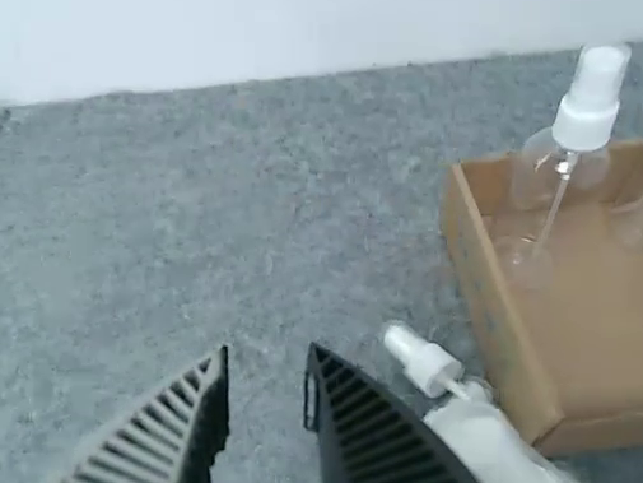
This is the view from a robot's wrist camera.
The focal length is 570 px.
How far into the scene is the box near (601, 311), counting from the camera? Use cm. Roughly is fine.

33 cm

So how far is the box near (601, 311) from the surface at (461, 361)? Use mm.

91 mm

